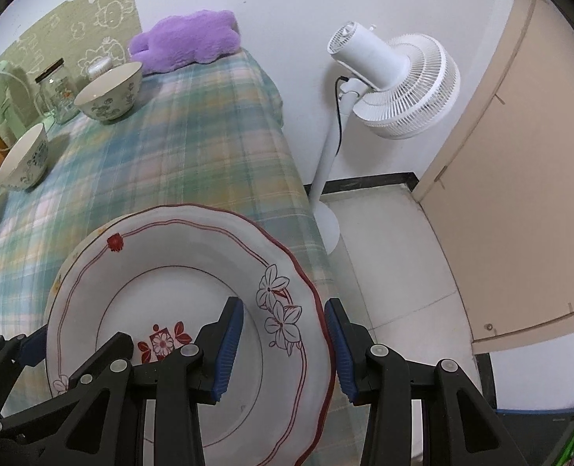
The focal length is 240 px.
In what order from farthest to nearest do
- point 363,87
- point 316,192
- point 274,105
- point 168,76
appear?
point 316,192 > point 274,105 > point 363,87 > point 168,76

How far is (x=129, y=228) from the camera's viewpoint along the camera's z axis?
0.12m

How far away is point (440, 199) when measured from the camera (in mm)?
957

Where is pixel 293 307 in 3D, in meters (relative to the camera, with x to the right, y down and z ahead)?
(0.003, 0.033, 0.104)

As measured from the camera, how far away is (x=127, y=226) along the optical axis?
125mm

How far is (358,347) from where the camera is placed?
78 millimetres

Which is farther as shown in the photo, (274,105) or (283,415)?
(274,105)

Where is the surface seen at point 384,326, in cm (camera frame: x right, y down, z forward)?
(38.7, 36.5, 84.4)

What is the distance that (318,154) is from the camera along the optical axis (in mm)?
852

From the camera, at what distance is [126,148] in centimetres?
25.1

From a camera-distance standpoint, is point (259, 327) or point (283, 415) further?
point (259, 327)

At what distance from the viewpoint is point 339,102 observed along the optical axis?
18.76 inches

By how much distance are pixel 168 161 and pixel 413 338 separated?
1010mm

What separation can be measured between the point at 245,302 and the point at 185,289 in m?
0.04

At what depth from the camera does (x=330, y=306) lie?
103 millimetres

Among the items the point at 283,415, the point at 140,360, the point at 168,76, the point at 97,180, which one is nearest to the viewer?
the point at 283,415

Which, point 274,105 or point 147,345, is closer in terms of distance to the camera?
point 147,345

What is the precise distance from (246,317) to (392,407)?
8.8 cm

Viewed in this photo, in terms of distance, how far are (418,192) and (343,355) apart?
48.83 inches

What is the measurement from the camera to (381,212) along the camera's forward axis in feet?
3.57

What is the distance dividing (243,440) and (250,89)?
38.8cm

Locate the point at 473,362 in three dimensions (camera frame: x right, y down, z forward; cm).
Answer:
(87.7, 58.7, 75.2)

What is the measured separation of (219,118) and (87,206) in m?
0.20
